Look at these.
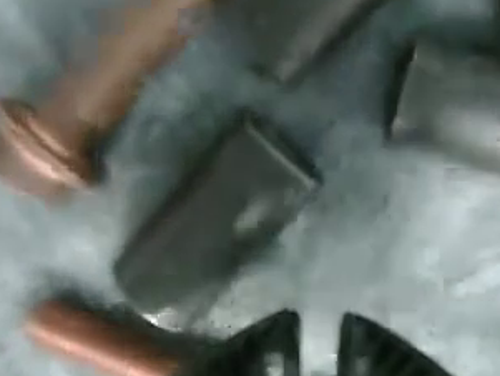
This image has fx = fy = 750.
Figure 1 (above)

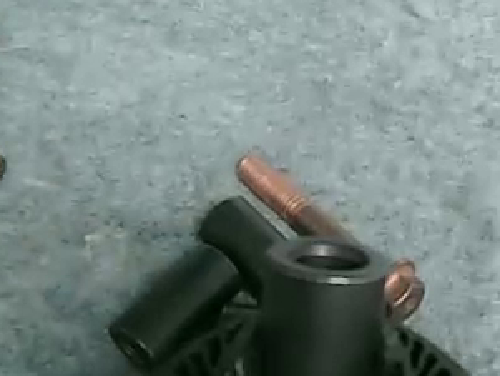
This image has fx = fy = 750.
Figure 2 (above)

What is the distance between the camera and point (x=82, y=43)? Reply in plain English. The depth is 11.4 inches.
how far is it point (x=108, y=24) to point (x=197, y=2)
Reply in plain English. Close to 1.4 inches.
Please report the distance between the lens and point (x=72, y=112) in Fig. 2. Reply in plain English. It's roughly 10.5 inches from the lens.
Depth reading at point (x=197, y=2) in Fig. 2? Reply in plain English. 12.1 inches or so.
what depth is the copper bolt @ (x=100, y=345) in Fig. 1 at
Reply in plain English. Roughly 5.3 inches.
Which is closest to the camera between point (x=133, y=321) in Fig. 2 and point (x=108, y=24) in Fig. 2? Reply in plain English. Pretty sure it's point (x=133, y=321) in Fig. 2.
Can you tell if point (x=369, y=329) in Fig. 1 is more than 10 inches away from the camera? no
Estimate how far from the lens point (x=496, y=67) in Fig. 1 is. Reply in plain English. Roughly 4.5 inches from the viewpoint.
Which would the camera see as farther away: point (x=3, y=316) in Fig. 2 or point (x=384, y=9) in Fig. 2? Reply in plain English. That's point (x=384, y=9) in Fig. 2.
